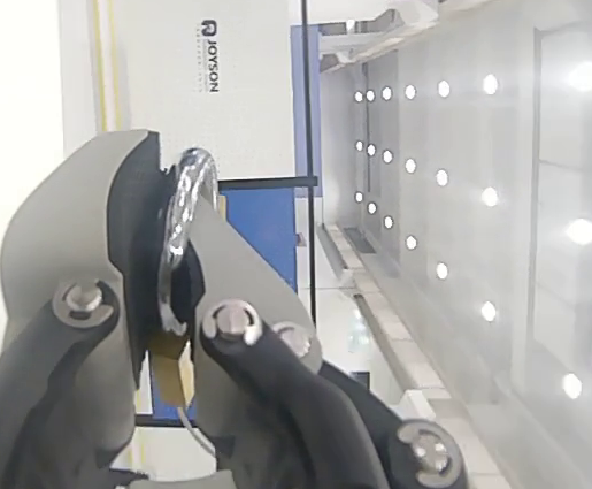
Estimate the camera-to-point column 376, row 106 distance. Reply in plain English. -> From the lens, point column 376, row 106 is about 6.83 m away.
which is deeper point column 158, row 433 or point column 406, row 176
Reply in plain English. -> In this photo, of point column 158, row 433 and point column 406, row 176, the more distant one is point column 406, row 176.
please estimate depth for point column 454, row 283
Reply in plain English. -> The camera sees point column 454, row 283 at a depth of 6.60 m.
